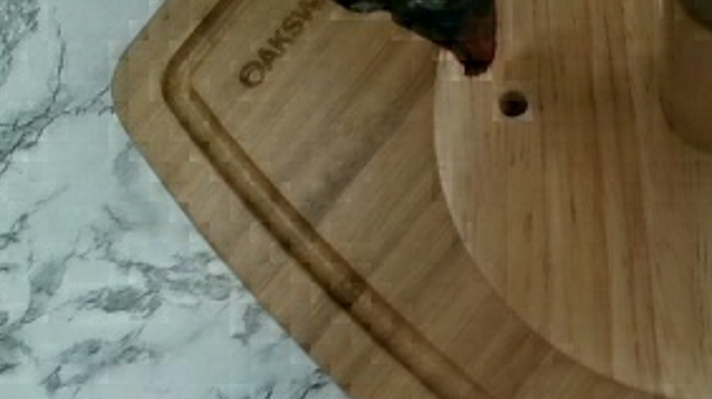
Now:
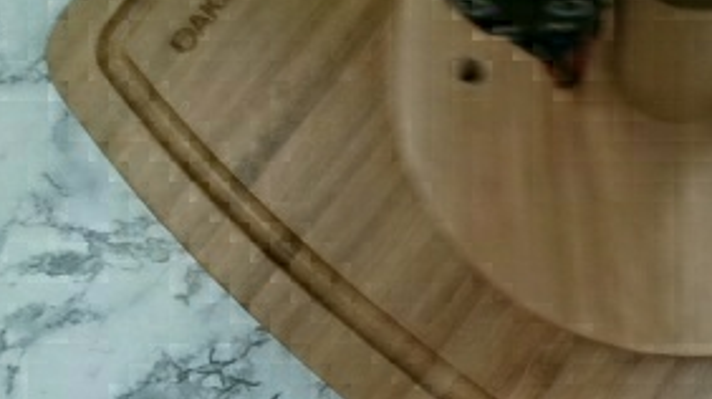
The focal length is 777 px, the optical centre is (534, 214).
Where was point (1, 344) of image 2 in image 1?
[56, 381]
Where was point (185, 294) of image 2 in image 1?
[244, 333]
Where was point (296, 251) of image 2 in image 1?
[360, 292]
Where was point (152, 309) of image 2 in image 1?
[209, 348]
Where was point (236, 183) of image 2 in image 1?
[300, 221]
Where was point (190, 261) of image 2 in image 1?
[250, 299]
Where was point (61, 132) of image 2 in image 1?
[123, 165]
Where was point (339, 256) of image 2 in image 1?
[403, 298]
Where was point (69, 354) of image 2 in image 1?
[124, 393]
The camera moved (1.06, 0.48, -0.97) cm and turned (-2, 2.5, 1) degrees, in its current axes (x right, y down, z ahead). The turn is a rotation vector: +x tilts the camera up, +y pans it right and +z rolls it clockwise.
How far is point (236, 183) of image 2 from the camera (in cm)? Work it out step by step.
Match in image 1: (300, 221)
Lens distortion: small
Corrected for the turn = (300, 221) rotated by (2, -2.5, -1) degrees = (262, 198)
Shift in x = 262 - 236 = 26 px
Pixels from centre = 262 - 534 = -272 px
Depth = (focal length · move right - pixels from centre · move ahead) / shift = (777 · 1.06 - (-272) · (-0.97)) / 26 = (823.62 - 263.84) / 26 = 559.78 / 26 = 21.5 cm
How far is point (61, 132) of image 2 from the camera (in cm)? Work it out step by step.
Match in image 1: (123, 165)
Lens distortion: small
Corrected for the turn = (123, 165) rotated by (2, -2.5, -1) degrees = (76, 144)
Shift in x = 76 - 61 = 15 px
Pixels from centre = 76 - 534 = -458 px
Depth = (focal length · move right - pixels from centre · move ahead) / shift = (777 · 1.06 - (-458) · (-0.97)) / 15 = (823.62 - 444.26) / 15 = 379.36 / 15 = 25.3 cm
